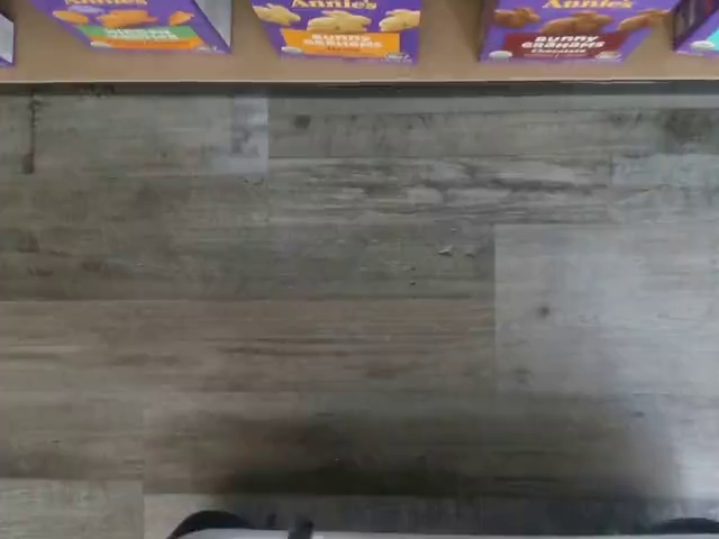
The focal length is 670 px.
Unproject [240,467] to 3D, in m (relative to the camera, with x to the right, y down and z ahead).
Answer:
(-0.141, 0.204, 0.746)

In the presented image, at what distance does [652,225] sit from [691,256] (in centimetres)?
5.3

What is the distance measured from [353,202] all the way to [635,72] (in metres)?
0.311

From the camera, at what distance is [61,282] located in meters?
0.759

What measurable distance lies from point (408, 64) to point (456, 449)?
1.331 feet

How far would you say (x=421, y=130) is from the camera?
74.2 cm

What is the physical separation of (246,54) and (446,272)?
30.5 centimetres

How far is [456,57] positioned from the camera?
673 millimetres

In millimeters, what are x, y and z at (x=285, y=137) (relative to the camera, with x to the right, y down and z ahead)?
(-92, -159, 749)

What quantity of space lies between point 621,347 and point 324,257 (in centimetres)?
33.5

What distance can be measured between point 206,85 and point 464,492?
0.527 m

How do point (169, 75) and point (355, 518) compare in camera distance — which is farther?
point (355, 518)

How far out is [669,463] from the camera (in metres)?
0.724

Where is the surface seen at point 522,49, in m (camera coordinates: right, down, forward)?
(0.142, -0.214, 0.628)

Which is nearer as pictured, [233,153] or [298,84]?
[298,84]

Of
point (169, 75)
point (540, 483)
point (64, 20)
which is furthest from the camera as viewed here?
point (540, 483)

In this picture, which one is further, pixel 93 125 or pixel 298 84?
pixel 93 125

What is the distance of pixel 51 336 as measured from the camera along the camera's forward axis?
759 millimetres

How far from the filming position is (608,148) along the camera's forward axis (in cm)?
73.2

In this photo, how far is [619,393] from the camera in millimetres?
727

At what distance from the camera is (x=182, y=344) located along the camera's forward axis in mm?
751

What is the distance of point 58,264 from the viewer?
75.9cm

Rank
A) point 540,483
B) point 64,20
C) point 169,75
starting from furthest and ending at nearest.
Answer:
point 540,483, point 169,75, point 64,20
